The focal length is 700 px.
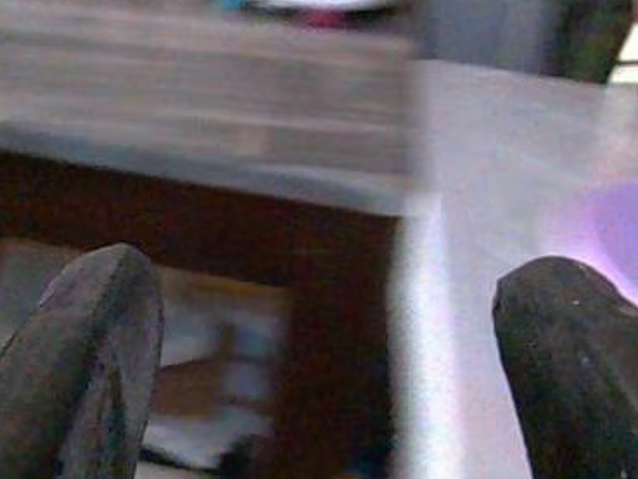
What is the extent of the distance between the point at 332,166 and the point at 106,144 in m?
0.127

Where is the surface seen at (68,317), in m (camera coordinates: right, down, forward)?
(-0.027, 0.008, 0.074)

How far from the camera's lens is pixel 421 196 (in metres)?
0.376

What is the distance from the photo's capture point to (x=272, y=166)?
1.267 ft

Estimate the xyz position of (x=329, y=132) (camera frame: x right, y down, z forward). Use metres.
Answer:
(0.006, -0.068, 0.448)

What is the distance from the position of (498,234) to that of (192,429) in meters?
0.578

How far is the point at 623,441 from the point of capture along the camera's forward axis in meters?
0.067

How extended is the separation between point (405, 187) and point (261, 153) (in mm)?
85

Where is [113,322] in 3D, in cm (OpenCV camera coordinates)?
(-2.3, 0.9, 7.5)

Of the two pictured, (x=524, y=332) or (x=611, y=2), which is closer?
(x=524, y=332)

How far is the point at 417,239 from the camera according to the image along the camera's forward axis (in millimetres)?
356

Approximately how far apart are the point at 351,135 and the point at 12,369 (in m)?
0.391

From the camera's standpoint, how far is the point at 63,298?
0.078 m

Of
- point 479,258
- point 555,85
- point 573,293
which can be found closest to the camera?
point 573,293

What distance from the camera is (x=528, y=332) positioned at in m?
0.089

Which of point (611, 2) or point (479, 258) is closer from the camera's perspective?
point (479, 258)

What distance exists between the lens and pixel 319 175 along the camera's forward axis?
1.260 ft

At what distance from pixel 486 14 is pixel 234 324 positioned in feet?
1.695

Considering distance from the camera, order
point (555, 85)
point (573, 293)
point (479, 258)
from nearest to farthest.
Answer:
point (573, 293) → point (479, 258) → point (555, 85)

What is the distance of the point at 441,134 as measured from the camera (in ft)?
1.562

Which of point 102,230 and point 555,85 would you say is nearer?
point 102,230

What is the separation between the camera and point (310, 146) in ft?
1.386

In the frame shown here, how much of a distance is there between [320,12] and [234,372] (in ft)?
1.485
